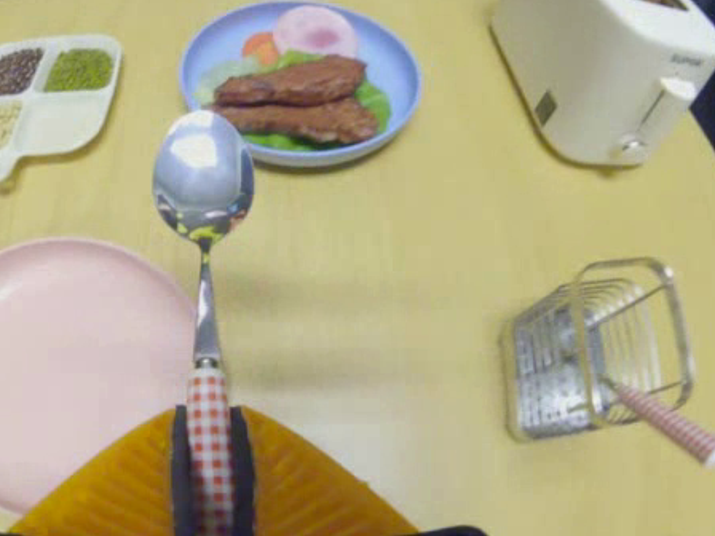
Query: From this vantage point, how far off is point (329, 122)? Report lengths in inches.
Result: 14.2in
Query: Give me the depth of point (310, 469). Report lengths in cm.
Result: 11.0cm
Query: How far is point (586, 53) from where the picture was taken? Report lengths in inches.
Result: 13.0in
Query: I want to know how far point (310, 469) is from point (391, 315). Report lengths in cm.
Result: 23.2cm
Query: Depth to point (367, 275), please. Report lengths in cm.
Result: 35.1cm
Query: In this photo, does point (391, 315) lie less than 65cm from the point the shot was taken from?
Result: Yes
